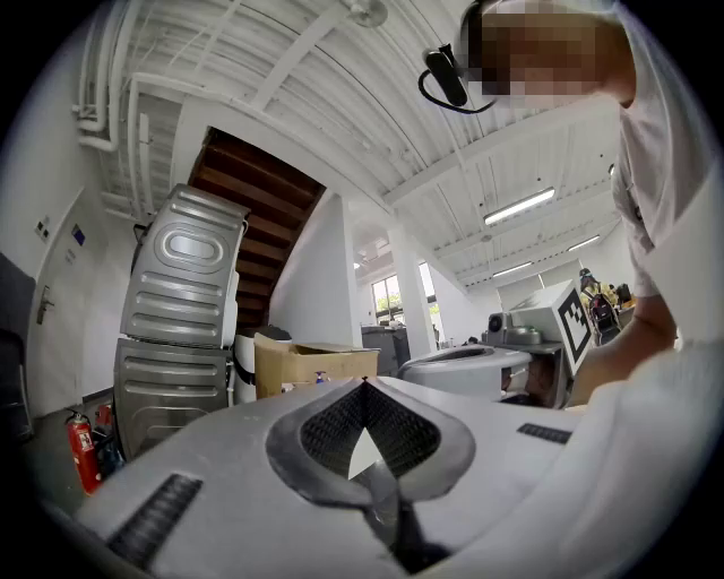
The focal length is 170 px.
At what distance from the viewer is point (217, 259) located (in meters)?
0.732

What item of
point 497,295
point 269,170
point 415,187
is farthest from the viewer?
point 497,295

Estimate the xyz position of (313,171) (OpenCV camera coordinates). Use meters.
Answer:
(-0.475, -1.149, 1.434)

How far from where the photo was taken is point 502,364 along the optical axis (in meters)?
0.095

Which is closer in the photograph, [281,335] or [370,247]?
[281,335]

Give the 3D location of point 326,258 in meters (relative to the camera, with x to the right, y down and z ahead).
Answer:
(-0.370, -0.312, 1.696)

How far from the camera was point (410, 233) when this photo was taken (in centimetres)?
243.8

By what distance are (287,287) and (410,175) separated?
2.153 meters

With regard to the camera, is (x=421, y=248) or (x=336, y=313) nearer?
(x=336, y=313)

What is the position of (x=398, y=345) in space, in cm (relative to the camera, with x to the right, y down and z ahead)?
(41.6, 65.4, 188.7)

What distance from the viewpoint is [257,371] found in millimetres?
829

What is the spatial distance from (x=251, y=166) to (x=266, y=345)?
5.306ft

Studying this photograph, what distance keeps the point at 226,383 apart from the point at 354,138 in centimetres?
215.6

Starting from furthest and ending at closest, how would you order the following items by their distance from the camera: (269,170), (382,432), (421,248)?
(421,248) > (269,170) > (382,432)

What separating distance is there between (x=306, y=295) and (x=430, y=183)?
1955mm

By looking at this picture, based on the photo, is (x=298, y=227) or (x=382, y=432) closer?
(x=382, y=432)

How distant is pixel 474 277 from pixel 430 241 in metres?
2.931

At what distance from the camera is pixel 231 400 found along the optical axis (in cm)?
59.2

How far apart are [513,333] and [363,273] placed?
3.886 meters

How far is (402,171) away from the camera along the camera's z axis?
180.3 cm

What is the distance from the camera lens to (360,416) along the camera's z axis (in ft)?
0.298

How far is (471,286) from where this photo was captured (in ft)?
19.248

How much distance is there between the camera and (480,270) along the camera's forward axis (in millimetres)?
4531
